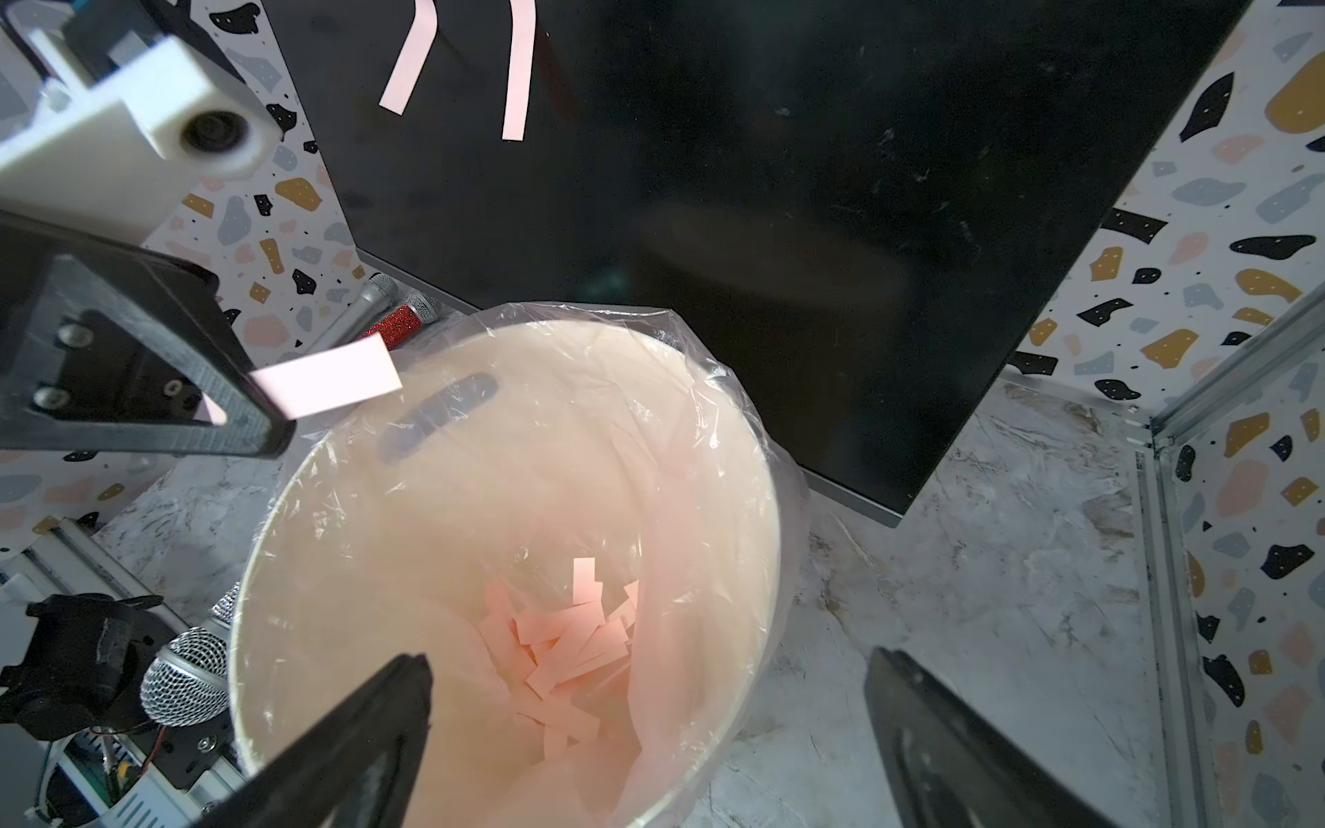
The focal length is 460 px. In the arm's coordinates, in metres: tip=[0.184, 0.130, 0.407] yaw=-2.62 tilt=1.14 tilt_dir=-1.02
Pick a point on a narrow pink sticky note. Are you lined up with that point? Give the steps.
Narrow pink sticky note: at (421, 36)
Going straight down, the gripper lands at: (674, 738)
Offset right in the image ≈ -0.157 m
Offset up in the image ≈ 0.353 m
Image right, in the arm's axes = (cos(yaw), sin(yaw)) = (cos(-2.62), sin(-2.62)) = (-0.867, -0.498)
Image up, in the arm's axes = (-sin(yaw), cos(yaw)) = (0.498, -0.867)
Move = offset right × image right + offset up × image up = -0.157 × (-0.867, -0.498) + 0.353 × (0.498, -0.867) = (0.312, -0.228) m
New position = tip + move = (0.184, 0.130) + (0.312, -0.228) = (0.496, -0.098) m
Length of the move = √(0.312² + (-0.228)²) = 0.386 m
Lined up (within 0.02 m)? 0.386 ≥ 0.02, so no
